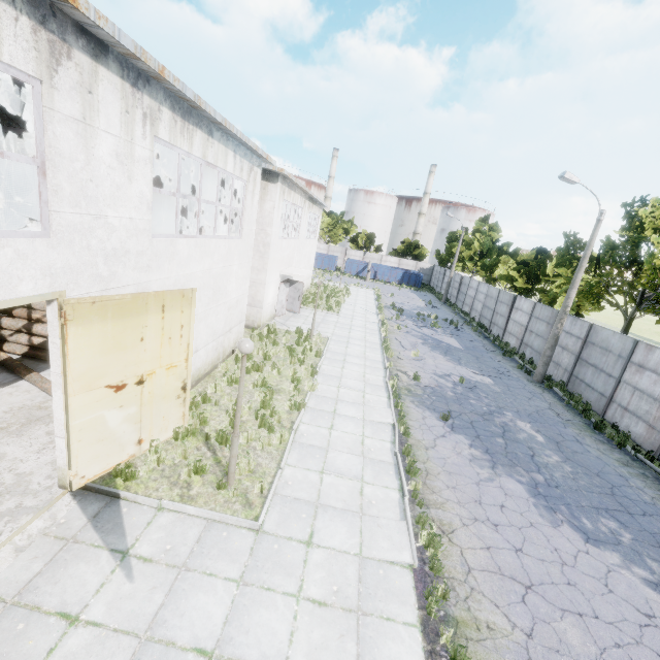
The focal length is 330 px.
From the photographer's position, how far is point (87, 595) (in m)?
4.92

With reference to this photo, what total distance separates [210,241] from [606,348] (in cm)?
1775

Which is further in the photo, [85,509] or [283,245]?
[283,245]

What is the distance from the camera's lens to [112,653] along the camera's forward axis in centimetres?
435

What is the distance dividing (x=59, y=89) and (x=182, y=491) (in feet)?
23.9

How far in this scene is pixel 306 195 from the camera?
23000 mm

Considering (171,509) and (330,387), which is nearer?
(171,509)

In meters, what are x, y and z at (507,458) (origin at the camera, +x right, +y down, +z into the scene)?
(5.61, 4.05, 10.40)

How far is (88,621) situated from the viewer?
463 centimetres

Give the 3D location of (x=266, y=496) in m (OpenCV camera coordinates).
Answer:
(-1.40, 3.67, 7.28)

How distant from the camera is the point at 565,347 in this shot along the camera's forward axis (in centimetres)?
1825

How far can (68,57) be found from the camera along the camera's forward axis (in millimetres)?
4762

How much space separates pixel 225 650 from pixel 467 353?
19.6 meters

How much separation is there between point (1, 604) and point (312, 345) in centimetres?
1268

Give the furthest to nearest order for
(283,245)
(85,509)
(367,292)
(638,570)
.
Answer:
(367,292) > (283,245) > (638,570) > (85,509)

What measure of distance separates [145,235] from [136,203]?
2.31 feet

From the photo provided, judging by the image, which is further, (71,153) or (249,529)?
(249,529)

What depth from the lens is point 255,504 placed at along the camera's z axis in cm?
702

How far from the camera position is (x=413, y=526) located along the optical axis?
7203mm

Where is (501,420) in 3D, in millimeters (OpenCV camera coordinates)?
(6695, 3518, 12867)

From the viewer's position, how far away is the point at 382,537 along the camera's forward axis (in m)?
6.73

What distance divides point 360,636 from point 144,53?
10.1 metres

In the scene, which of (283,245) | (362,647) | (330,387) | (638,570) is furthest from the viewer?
(283,245)
